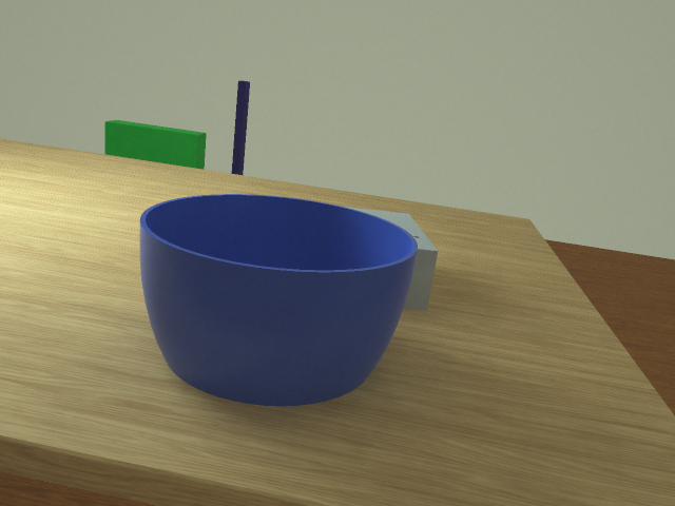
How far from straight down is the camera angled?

73°

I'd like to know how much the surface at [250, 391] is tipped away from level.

68°

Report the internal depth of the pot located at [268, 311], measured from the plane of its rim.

12.2 centimeters

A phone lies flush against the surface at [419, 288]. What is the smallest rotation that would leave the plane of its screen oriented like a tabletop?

90°

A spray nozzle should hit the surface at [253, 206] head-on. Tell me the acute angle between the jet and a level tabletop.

1°

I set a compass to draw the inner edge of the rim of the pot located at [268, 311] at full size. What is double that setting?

23.9 centimeters

